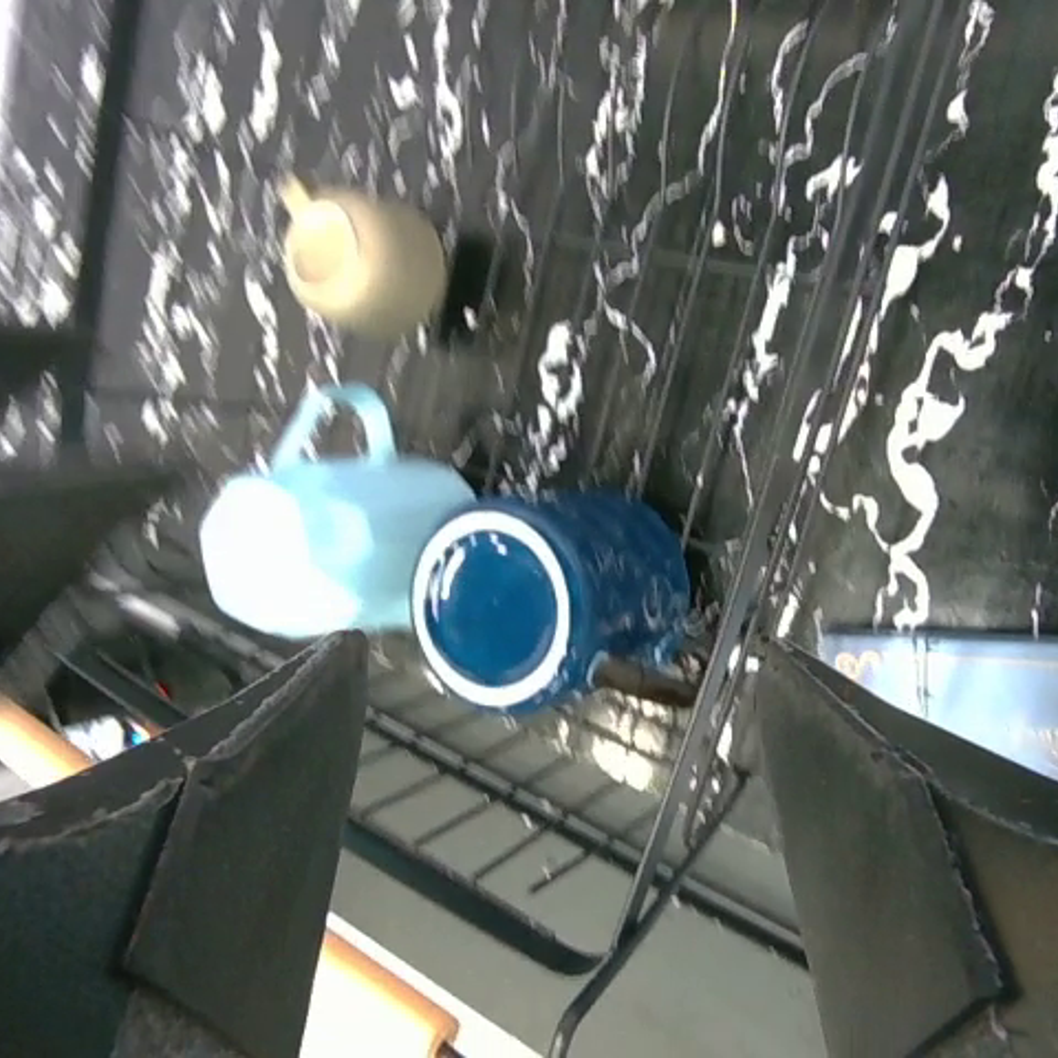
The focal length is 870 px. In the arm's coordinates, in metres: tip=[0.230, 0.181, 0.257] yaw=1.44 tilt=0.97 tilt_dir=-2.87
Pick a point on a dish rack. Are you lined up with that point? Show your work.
Dish rack: at (627, 783)
Going straight down, the gripper lands at: (854, 577)
Error right in the image ≈ -0.108 m
Error up in the image ≈ -0.102 m
Image right, in the arm's axes = (cos(yaw), sin(yaw)) = (cos(1.44), sin(1.44)) = (0.130, 0.991)
Image up, in the arm's axes = (-sin(yaw), cos(yaw)) = (-0.991, 0.130)
Move = error right * image right + error up * image up = -0.108 * (0.130, 0.991) + (-0.102) * (-0.991, 0.130) = (0.087, -0.120) m
Target = tip + move = (0.230, 0.181) + (0.087, -0.120) = (0.317, 0.061) m
Distance to move = sqrt(0.087^2 + (-0.120)^2) = 0.148 m
Lined up (within 0.02 m)? 0.148 >= 0.02, so no
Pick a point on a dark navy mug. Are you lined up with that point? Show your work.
Dark navy mug: at (534, 589)
Going straight down, the gripper lands at: (854, 577)
Error right in the image ≈ -0.090 m
Error up in the image ≈ -0.001 m
Image right, in the arm's axes = (cos(yaw), sin(yaw)) = (cos(1.44), sin(1.44)) = (0.130, 0.991)
Image up, in the arm's axes = (-sin(yaw), cos(yaw)) = (-0.991, 0.130)
Move = error right * image right + error up * image up = -0.090 * (0.130, 0.991) + (-0.001) * (-0.991, 0.130) = (-0.011, -0.089) m
Target = tip + move = (0.230, 0.181) + (-0.011, -0.089) = (0.219, 0.092) m
Distance to move = sqrt((-0.011)^2 + (-0.089)^2) = 0.090 m
Lined up (within 0.02 m)? 0.090 >= 0.02, so no
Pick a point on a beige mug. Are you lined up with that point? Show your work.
Beige mug: at (366, 263)
Going straight down, the gripper lands at: (854, 577)
Error right in the image ≈ -0.192 m
Error up in the image ≈ 0.141 m
Image right, in the arm's axes = (cos(yaw), sin(yaw)) = (cos(1.44), sin(1.44)) = (0.130, 0.991)
Image up, in the arm's axes = (-sin(yaw), cos(yaw)) = (-0.991, 0.130)
Move = error right * image right + error up * image up = -0.192 * (0.130, 0.991) + 0.141 * (-0.991, 0.130) = (-0.165, -0.172) m
Target = tip + move = (0.230, 0.181) + (-0.165, -0.172) = (0.065, 0.009) m
Distance to move = sqrt((-0.165)^2 + (-0.172)^2) = 0.238 m
Lined up (within 0.02 m)? 0.238 >= 0.02, so no
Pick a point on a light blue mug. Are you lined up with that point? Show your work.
Light blue mug: at (314, 541)
Going straight down, the gripper lands at: (854, 577)
Error right in the image ≈ -0.176 m
Error up in the image ≈ 0.017 m
Image right, in the arm's axes = (cos(yaw), sin(yaw)) = (cos(1.44), sin(1.44)) = (0.130, 0.991)
Image up, in the arm's axes = (-sin(yaw), cos(yaw)) = (-0.991, 0.130)
Move = error right * image right + error up * image up = -0.176 * (0.130, 0.991) + 0.017 * (-0.991, 0.130) = (-0.040, -0.172) m
Target = tip + move = (0.230, 0.181) + (-0.040, -0.172) = (0.190, 0.009) m
Distance to move = sqrt((-0.040)^2 + (-0.172)^2) = 0.177 m
Lined up (within 0.02 m)? 0.177 >= 0.02, so no
